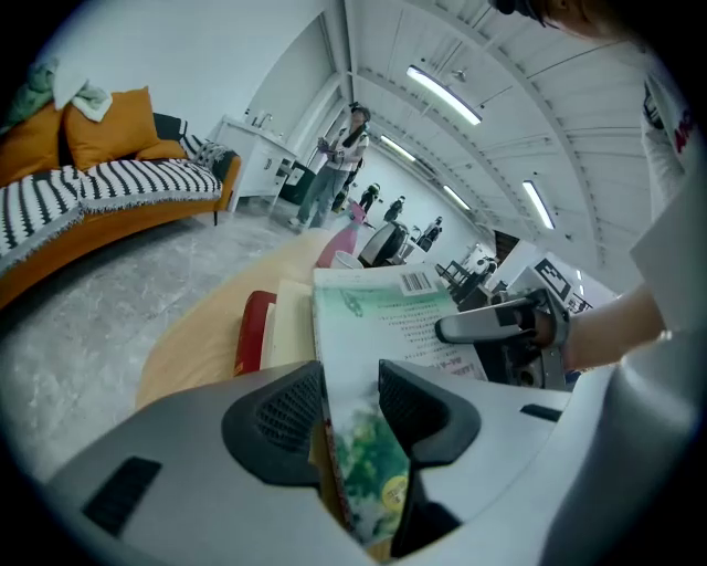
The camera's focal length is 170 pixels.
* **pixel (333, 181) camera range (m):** 1.80
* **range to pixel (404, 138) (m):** 3.89
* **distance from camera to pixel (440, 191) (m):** 4.97
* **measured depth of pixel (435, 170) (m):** 4.56
